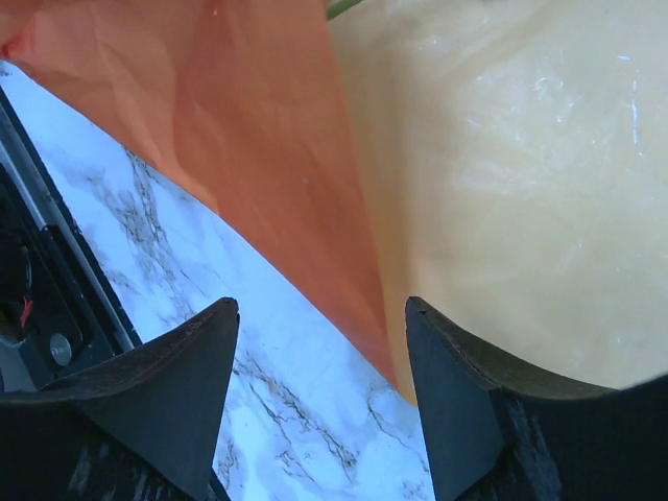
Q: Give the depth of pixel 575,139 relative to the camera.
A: It's roughly 17.8 centimeters from the lens.
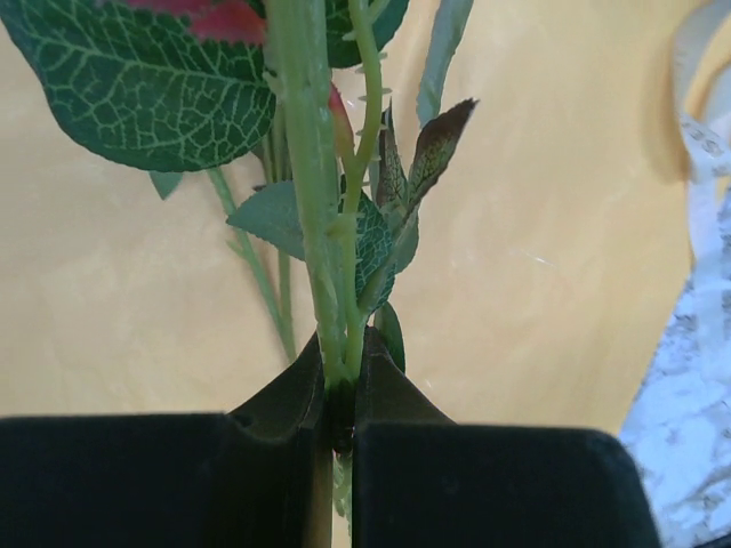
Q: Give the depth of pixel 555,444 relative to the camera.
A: It's roughly 3.3 centimeters from the lens.
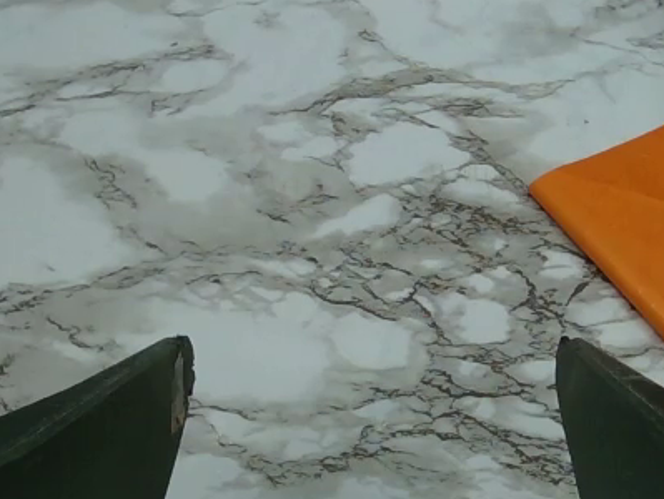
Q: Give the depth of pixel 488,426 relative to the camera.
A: It's roughly 22.7 centimeters from the lens.
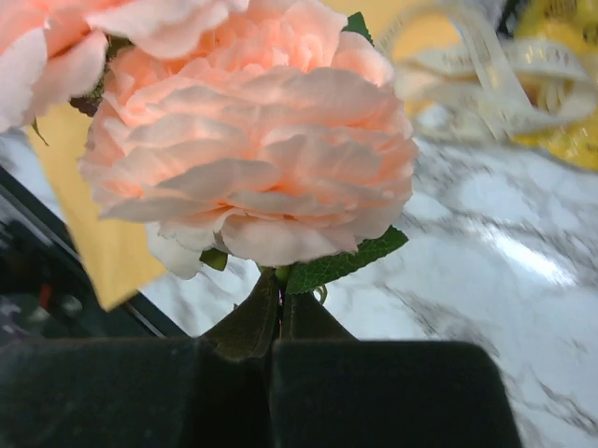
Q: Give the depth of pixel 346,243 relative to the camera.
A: It's roughly 9.2 centimeters from the lens.
